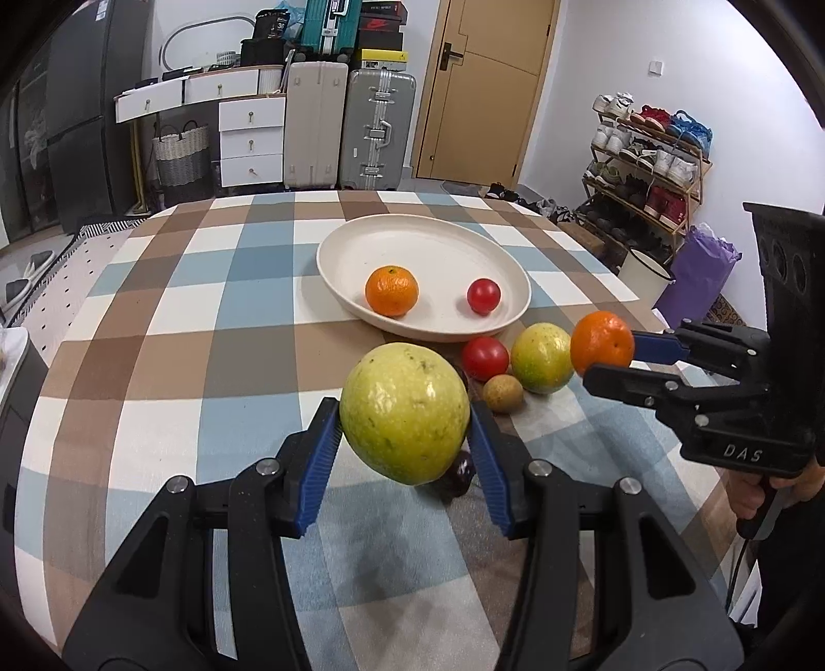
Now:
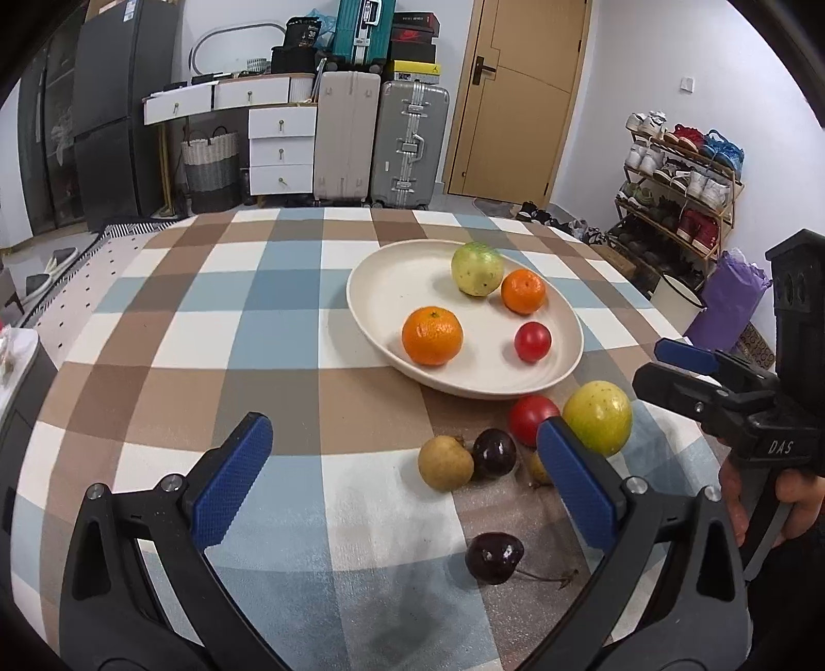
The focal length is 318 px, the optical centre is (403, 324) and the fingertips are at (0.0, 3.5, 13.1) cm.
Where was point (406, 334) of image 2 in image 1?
[368, 289]
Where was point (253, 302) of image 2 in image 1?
[235, 275]
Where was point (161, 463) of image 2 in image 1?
[160, 413]
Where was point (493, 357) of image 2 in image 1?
[447, 308]
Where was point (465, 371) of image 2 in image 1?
[423, 319]
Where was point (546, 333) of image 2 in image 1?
[496, 287]
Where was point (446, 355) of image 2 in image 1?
[404, 305]
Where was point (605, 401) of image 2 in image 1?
[546, 337]
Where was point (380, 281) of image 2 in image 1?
[346, 249]
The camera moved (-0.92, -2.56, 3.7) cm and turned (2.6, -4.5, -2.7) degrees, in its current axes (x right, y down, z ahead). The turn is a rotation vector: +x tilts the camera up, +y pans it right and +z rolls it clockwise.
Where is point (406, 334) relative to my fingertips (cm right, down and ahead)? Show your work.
Match in image 1: (368, 289)
Lens distortion: small
Without the rotation = (368, 289) rotated by (-2.6, 4.5, 2.7) degrees = (395, 303)
Parallax in y = 303 - 334 = -31 px
Pixels from centre = 303 - 324 = -21 px
Depth = (focal length × move down - pixels from centre × move ahead) / parallax = (318 × (-2.56) - (-21) × 3.7) / (-31) = (-814.08 - (-77.7)) / (-31) = -736.38 / (-31) = 23.8 cm
Right of the camera = (x - centre x) × depth / focal length = (406 - 403) × 23.8 / 318 = 0.2 cm
Down from the camera = (y - centre y) × depth / focal length = (334 - 324) × 23.8 / 318 = 0.7 cm
Offset = (right, down, depth) - fingertips = (0.2, 0.7, 23.8) - (0.0, 3.5, 13.1) = (0.2, -2.8, 10.7) cm
Between the fingers? no
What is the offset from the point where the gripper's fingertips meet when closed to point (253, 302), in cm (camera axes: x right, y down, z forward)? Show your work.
Match in image 1: (235, 275)
Lens distortion: too large to triangulate
Depth ≈ 27.5 cm
Right of the camera ≈ -14.1 cm
Down from the camera ≈ -2.0 cm
Offset = (right, down, depth) - fingertips = (-14.1, -2.0, 27.5) - (0.0, 3.5, 13.1) = (-14.1, -5.5, 14.4) cm
Between the fingers? no
